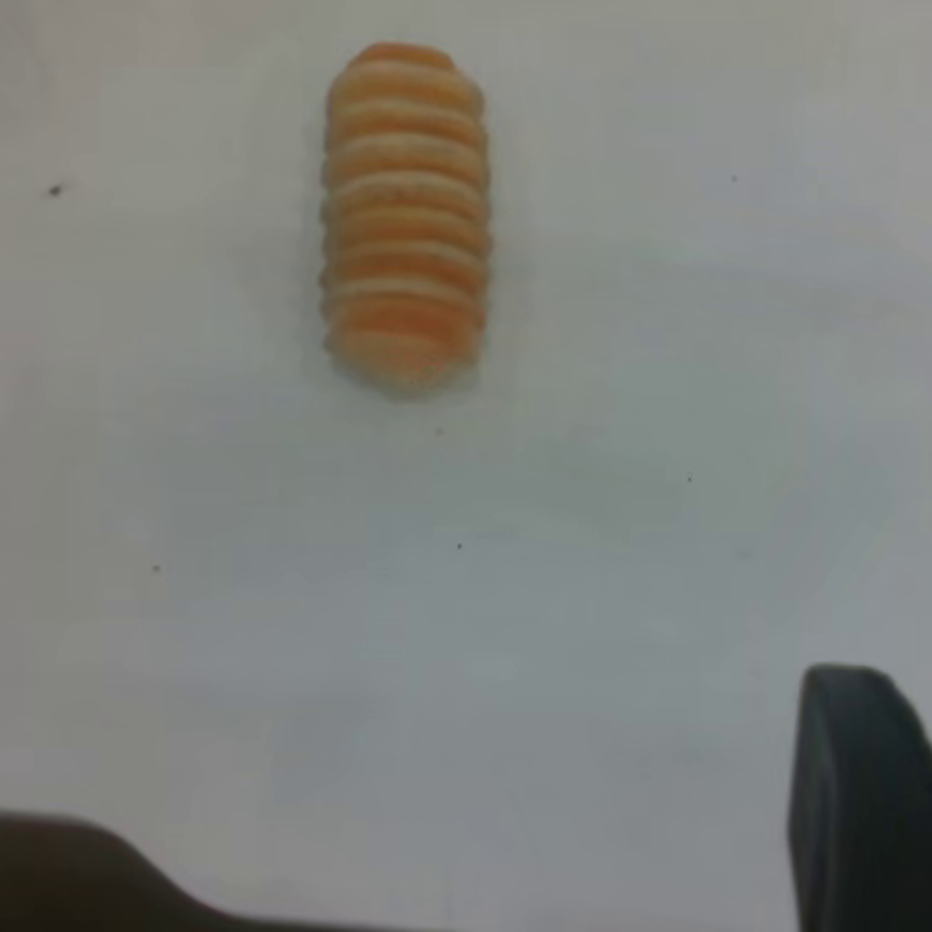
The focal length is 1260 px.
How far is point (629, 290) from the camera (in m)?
0.493
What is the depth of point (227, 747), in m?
0.417
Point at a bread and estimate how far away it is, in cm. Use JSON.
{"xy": [406, 215], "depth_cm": 45.7}
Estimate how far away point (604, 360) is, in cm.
47.9
